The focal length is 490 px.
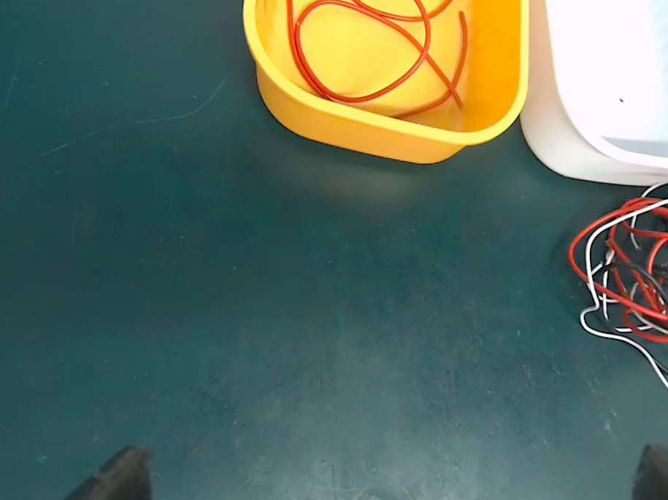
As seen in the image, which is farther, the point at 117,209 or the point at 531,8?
the point at 531,8

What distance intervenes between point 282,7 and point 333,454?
258 mm

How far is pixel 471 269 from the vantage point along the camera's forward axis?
312 mm

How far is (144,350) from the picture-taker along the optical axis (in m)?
0.269

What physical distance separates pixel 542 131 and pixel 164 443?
0.278m

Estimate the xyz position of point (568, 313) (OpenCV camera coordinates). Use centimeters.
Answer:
(15.8, 3.9, 31.9)

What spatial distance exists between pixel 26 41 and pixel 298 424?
0.822 feet

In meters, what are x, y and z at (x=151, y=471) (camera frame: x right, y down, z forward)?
(-0.086, 0.098, 0.259)

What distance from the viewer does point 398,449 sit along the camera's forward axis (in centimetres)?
28.2

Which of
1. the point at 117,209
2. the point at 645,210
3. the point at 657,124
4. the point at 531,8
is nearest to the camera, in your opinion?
the point at 117,209

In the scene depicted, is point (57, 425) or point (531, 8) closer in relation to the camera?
point (57, 425)

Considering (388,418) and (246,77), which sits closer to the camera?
(388,418)

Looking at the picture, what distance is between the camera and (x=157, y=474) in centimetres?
25.9

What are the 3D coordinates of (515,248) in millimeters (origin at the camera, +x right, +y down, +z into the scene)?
(123, -1, 321)

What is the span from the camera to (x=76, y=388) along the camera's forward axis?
26.1cm

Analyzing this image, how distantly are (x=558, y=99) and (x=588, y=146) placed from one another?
33mm

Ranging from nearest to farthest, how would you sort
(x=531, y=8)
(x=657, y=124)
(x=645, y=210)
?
(x=531, y=8) < (x=645, y=210) < (x=657, y=124)

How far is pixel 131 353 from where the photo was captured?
26.8cm

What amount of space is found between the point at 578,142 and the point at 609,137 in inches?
3.72

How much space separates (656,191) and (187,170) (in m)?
0.341

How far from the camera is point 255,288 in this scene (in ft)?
0.935

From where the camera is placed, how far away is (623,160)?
275mm

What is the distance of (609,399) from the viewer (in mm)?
312
